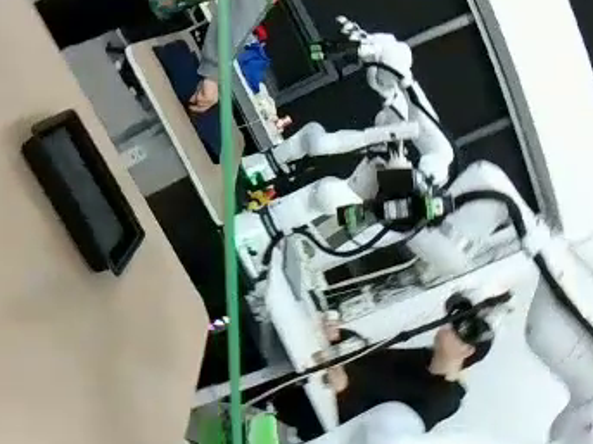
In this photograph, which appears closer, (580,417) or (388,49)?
(580,417)

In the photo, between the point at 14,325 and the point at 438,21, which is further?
the point at 438,21

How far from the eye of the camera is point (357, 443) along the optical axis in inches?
34.25

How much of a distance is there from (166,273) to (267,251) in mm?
1152

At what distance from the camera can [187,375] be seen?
2.603 ft

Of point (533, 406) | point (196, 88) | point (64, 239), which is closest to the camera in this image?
point (64, 239)

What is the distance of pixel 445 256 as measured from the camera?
3.076 feet

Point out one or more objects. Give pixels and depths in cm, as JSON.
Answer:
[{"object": "tray", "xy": [82, 194], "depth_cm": 69.8}]

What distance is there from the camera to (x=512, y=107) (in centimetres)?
466.9

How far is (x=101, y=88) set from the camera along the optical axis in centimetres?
348.3

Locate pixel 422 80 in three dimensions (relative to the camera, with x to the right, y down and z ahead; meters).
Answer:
(0.968, -1.089, 4.657)

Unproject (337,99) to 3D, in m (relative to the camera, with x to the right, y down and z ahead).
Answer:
(0.316, -0.920, 4.633)

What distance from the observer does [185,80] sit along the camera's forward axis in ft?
6.924

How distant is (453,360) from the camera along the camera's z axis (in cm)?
258.5

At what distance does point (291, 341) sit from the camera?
6.982ft

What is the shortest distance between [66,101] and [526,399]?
3448 millimetres

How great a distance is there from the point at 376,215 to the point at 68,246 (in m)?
0.411

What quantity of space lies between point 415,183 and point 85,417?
1.677 ft
